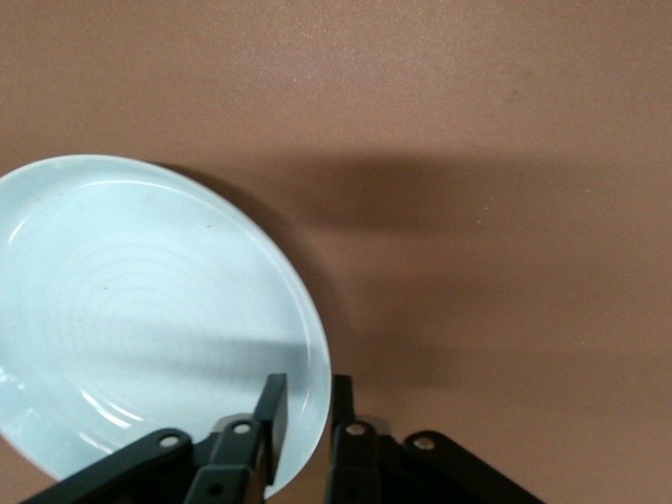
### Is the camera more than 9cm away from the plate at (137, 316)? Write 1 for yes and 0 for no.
1

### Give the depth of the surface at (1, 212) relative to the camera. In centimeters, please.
Approx. 17.3cm

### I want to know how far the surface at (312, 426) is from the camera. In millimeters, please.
Approx. 177mm

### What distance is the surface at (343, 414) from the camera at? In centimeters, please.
Approx. 12.9cm

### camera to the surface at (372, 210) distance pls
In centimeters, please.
Approx. 17.2cm

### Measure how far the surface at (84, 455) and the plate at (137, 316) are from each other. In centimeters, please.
Approx. 8.4cm

